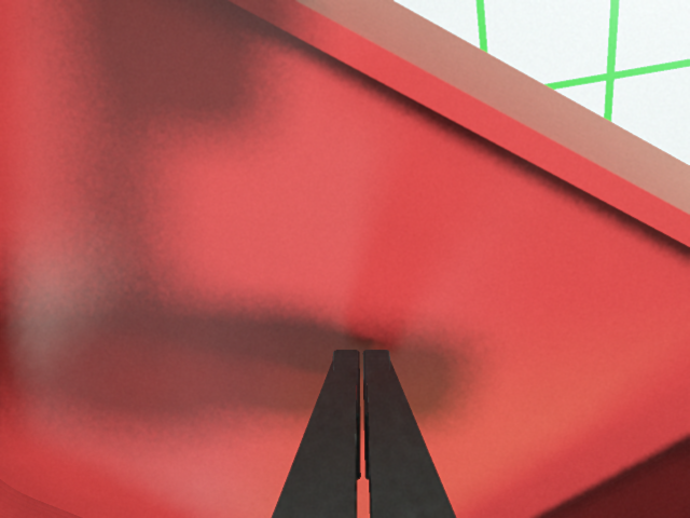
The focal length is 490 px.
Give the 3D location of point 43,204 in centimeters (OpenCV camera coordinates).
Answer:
(-8.1, -1.5, 13.1)

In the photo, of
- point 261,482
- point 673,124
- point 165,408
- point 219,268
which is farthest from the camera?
point 261,482

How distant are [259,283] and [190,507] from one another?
0.158 m

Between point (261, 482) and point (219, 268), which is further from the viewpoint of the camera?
point (261, 482)

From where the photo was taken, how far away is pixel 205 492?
0.219 metres

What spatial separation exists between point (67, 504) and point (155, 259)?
0.206 metres

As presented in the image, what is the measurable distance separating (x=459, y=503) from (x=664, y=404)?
85mm

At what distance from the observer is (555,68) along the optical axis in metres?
0.089

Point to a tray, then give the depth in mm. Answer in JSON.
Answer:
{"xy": [311, 237], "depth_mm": 120}

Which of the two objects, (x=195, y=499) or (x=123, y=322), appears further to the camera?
(x=195, y=499)

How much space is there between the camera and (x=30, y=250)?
143 millimetres

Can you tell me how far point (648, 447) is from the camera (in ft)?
0.465

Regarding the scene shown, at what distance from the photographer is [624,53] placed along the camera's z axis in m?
0.085

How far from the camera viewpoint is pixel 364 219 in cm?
11.3

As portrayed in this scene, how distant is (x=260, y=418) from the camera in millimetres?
173

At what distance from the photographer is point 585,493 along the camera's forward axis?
0.162 metres

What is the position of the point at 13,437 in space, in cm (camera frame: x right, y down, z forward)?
(-15.2, 8.2, 22.3)

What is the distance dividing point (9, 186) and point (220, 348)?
73 millimetres
